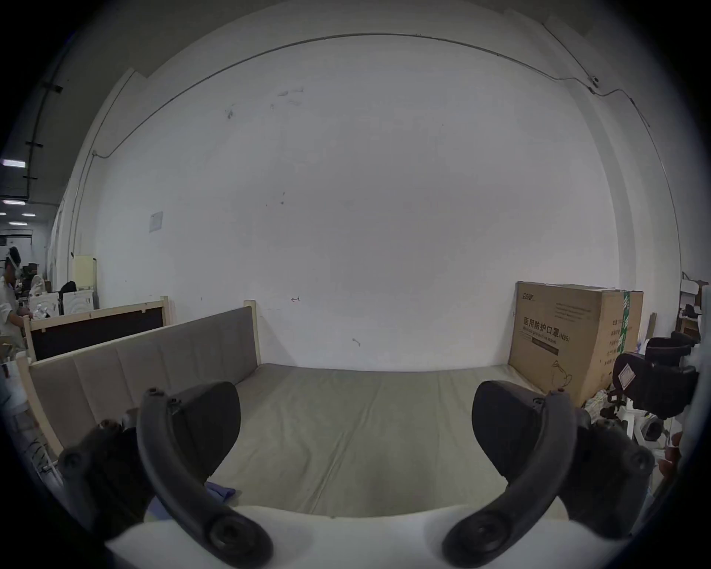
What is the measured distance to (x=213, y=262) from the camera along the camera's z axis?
45.46 inches

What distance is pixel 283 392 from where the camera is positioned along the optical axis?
836 mm

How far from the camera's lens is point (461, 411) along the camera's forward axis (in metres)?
0.654

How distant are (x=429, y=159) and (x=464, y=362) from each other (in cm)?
115.2

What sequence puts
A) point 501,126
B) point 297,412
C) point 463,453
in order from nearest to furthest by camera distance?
point 463,453, point 297,412, point 501,126

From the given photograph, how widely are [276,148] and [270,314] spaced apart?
3.346 ft

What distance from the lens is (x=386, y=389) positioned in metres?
0.873

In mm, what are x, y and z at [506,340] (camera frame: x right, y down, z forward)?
(877, 324, 1003)

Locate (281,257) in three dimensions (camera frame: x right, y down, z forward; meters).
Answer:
(-0.405, -0.153, 1.102)

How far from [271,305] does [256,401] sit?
21.32 inches

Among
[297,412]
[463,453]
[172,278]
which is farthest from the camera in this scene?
[172,278]

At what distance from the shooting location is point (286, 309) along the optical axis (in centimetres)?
111.8

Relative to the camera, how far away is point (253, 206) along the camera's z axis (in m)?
1.103

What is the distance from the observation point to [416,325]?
1.051 m

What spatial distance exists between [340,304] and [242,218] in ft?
2.603

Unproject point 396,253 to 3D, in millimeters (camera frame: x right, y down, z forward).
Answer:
(202, -161, 1040)

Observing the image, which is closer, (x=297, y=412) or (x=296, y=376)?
(x=297, y=412)

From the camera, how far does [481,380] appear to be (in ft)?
2.844

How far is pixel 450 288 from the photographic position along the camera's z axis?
102.3cm

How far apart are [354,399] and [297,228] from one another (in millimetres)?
887

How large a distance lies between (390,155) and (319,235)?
0.593 metres

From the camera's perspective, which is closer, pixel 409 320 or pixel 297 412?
pixel 297 412
